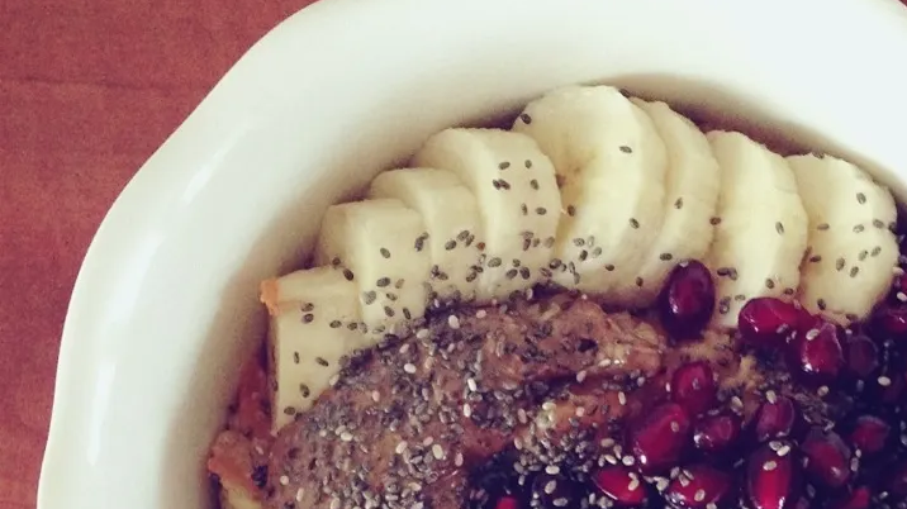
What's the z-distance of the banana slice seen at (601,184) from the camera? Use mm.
250 mm
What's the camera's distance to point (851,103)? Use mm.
249 mm
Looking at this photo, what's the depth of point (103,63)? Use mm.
265 mm
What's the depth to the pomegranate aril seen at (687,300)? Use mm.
251 mm
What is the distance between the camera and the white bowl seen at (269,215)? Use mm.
238 mm
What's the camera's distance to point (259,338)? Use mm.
251 mm
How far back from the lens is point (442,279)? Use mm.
248 mm
